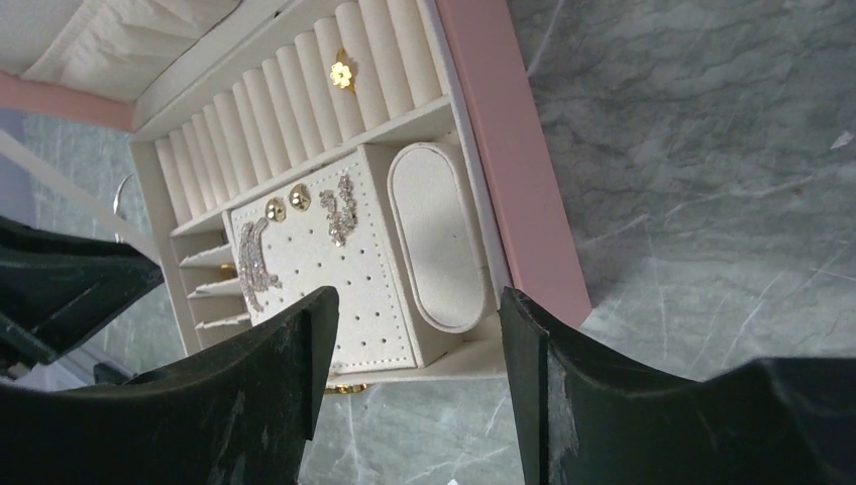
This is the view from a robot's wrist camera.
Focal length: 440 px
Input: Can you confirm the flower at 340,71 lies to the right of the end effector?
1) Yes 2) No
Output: 2)
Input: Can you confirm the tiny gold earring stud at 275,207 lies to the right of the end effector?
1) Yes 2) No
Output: 2)
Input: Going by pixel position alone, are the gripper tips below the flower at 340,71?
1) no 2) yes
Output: 2)
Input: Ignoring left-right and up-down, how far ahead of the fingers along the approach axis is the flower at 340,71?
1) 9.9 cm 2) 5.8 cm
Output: 1)
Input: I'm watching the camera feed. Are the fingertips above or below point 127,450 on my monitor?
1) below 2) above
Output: 2)
